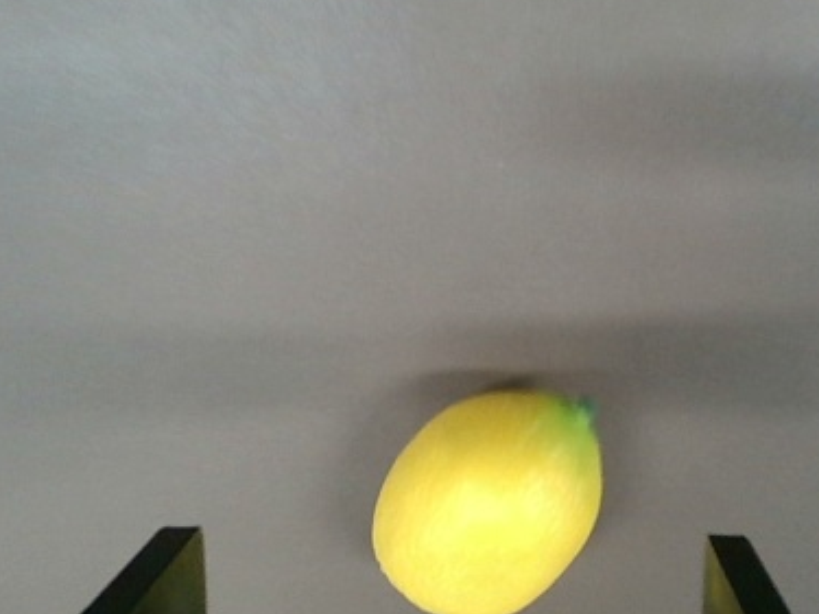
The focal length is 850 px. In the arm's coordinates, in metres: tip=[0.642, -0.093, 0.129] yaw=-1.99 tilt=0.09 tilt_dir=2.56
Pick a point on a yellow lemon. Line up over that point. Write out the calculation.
Yellow lemon: pixel (490, 499)
Going straight down, the gripper lands at: (477, 423)
Error right in the picture: about 0.004 m
Error up in the picture: about -0.016 m
Picture right, in the arm's axes = (cos(yaw), sin(yaw)) = (cos(-1.99), sin(-1.99)) = (-0.407, -0.913)
Picture up, in the arm's axes = (-sin(yaw), cos(yaw)) = (0.913, -0.407)
Move = error right * picture right + error up * picture up = 0.004 * (-0.407, -0.913) + (-0.016) * (0.913, -0.407) = (-0.016, 0.003) m
Goal = tip + move = (0.642, -0.093) + (-0.016, 0.003) = (0.626, -0.090) m
Length of the move = sqrt((-0.016)^2 + 0.003^2) = 0.016 m
Already lined up (within 0.02 m)? 0.016 < 0.02, so yes
